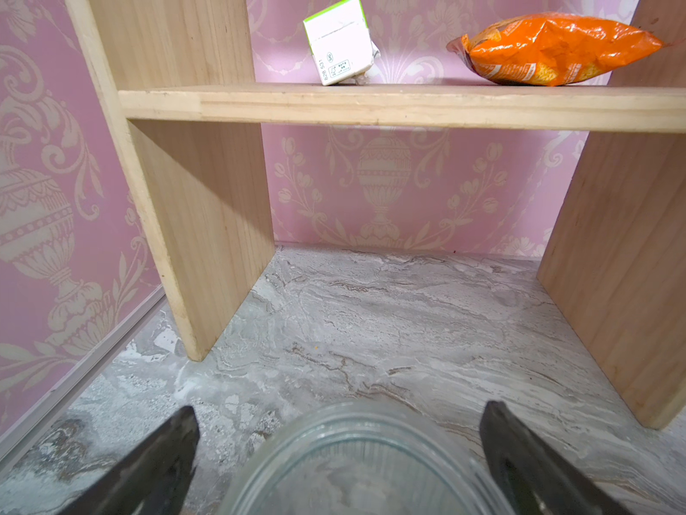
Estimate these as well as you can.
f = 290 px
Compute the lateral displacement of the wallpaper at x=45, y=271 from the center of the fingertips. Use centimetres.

Left: 29.9 centimetres

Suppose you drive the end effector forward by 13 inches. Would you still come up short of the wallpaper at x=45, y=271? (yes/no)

No

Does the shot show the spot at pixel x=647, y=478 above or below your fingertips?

Below

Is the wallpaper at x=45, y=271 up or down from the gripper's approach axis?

Down

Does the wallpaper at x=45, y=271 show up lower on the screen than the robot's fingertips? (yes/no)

No

